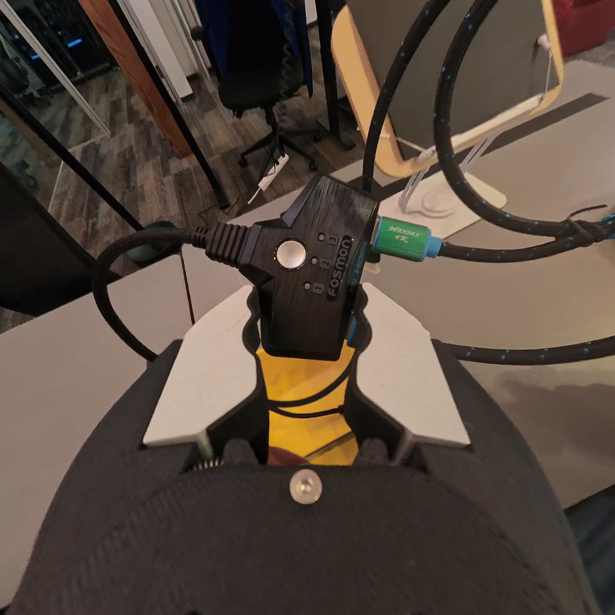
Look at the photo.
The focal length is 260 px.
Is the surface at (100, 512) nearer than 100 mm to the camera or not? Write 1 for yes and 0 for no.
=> 1
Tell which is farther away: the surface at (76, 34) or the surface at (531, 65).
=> the surface at (76, 34)
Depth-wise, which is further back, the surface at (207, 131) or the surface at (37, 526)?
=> the surface at (207, 131)
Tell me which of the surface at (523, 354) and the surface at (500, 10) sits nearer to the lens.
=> the surface at (523, 354)
